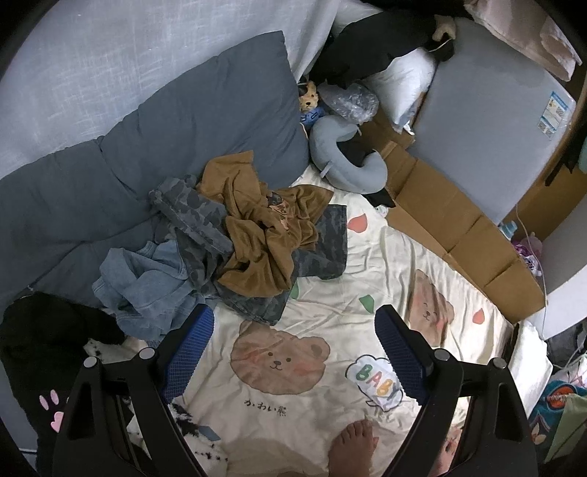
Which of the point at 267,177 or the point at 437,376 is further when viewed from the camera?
the point at 267,177

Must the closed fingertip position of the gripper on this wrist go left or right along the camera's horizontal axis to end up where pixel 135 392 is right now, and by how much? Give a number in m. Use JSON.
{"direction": "left", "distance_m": 0.053}

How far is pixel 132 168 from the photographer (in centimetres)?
34.4

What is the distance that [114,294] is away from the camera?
32.9cm

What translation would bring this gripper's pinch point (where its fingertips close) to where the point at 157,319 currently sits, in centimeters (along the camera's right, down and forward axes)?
(-25.1, 9.8, 22.0)

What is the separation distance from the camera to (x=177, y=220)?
38.3 cm

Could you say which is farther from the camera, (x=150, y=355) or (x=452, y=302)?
(x=452, y=302)

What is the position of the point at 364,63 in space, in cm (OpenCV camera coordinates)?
(18.7, -48.9, 43.1)

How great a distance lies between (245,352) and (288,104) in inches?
24.60

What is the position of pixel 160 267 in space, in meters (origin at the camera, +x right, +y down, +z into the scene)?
(-0.253, 0.037, 0.379)

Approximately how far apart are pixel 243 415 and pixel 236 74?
762 mm

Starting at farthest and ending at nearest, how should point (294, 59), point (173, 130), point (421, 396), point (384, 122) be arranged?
point (384, 122)
point (294, 59)
point (173, 130)
point (421, 396)

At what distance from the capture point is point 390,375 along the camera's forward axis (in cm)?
46.6

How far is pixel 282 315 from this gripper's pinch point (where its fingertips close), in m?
0.42

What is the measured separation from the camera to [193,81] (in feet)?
1.16

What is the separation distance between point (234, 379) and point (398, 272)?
0.53 metres

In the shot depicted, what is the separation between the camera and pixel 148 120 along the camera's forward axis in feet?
1.09

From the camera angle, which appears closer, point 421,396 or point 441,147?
point 421,396

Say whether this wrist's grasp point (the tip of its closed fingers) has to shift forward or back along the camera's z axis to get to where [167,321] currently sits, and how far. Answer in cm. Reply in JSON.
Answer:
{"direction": "forward", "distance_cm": 25.1}

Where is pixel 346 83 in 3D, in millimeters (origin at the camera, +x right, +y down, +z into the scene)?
(154, -477, 517)

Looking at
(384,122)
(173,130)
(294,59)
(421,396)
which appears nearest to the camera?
(421,396)

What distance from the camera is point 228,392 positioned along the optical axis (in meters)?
0.41

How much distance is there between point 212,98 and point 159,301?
1.403 feet

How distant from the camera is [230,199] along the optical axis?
463 millimetres

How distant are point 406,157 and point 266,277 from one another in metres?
0.63

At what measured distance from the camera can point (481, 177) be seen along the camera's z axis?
20.52 inches

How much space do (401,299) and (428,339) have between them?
14.9 cm
